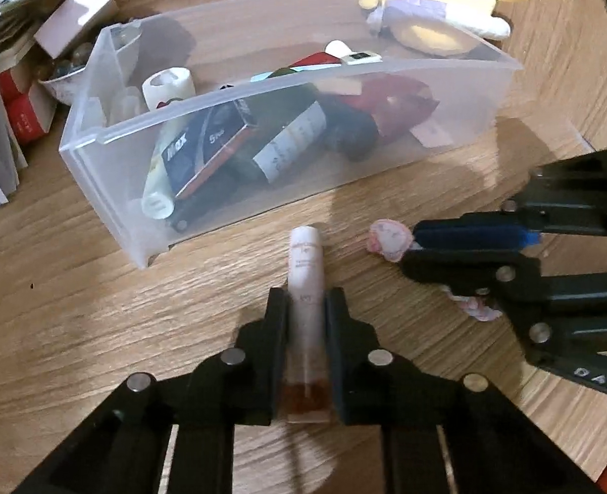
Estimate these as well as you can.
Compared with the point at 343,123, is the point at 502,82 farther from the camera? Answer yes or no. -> yes
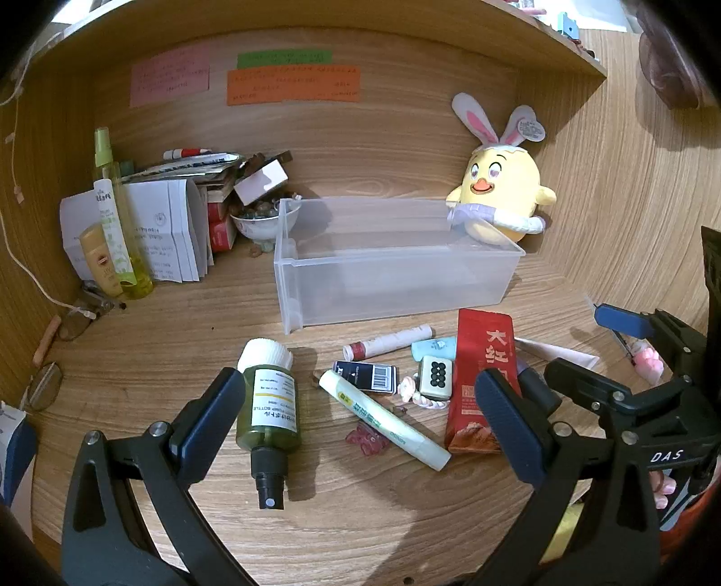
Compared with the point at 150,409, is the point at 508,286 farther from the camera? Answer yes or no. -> yes
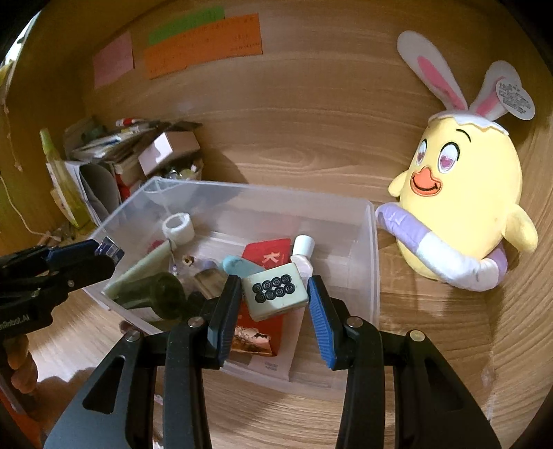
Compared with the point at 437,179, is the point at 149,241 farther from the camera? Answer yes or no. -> yes
